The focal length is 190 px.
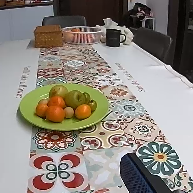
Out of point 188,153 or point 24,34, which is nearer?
point 188,153

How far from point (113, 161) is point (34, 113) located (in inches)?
8.50

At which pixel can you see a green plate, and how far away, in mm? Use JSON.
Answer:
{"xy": [27, 114], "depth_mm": 420}

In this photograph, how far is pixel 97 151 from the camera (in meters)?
0.364

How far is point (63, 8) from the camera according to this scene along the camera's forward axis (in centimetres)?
236.2

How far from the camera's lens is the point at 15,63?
796mm

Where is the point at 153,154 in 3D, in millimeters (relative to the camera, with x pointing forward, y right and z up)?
(365, 118, -112)

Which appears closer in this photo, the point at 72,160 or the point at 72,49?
the point at 72,160

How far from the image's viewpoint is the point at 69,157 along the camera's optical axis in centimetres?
34.3

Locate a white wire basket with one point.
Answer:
(82, 34)

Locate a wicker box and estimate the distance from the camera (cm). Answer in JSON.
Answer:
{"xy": [48, 35], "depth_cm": 101.2}

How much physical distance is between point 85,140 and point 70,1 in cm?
237.8

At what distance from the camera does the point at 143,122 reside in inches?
18.11

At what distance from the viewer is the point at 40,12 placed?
190.0cm

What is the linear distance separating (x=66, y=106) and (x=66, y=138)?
9.4 centimetres

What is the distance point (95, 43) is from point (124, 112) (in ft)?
2.480

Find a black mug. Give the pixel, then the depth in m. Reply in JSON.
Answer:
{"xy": [114, 38], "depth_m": 1.081}

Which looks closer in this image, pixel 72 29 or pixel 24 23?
pixel 72 29

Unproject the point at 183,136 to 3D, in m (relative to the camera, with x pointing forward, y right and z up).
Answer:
(0.421, 0.211, -0.090)

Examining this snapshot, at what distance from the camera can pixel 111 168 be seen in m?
0.327

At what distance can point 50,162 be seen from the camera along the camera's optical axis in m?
0.324
